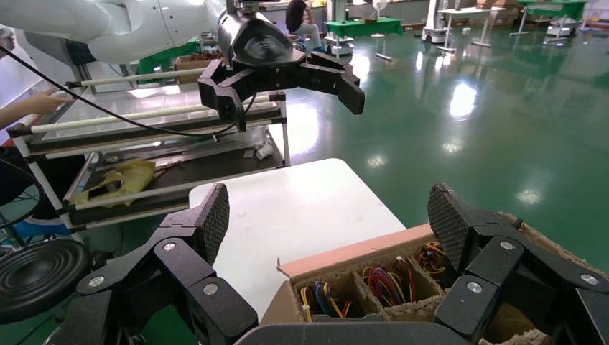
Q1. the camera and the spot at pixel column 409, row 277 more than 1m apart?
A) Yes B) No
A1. B

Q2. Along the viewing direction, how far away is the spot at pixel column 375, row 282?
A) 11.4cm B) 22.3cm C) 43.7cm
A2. C

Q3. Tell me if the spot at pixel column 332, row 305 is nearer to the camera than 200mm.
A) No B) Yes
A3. A

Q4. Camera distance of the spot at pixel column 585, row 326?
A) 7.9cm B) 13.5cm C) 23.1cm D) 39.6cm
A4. A

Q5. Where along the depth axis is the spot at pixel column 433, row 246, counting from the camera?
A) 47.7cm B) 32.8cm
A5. A

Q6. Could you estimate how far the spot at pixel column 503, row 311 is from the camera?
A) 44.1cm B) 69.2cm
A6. A

